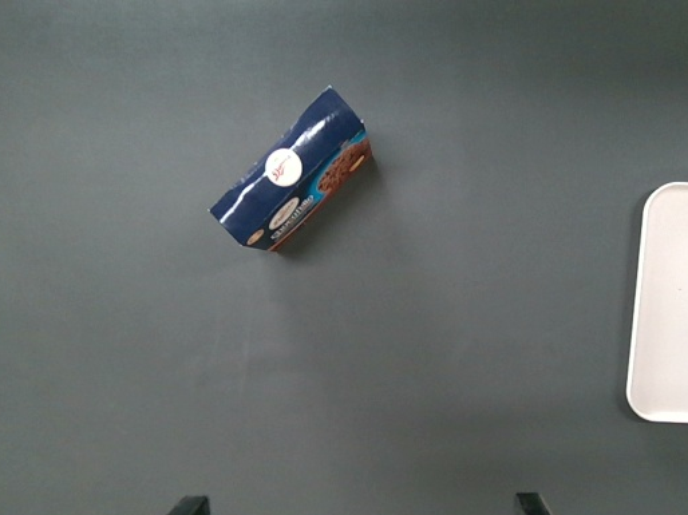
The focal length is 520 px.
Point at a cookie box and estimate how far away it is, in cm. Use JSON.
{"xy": [325, 147], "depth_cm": 45.6}
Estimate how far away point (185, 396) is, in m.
0.602
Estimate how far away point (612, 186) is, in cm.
56.8
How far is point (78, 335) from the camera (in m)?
0.596
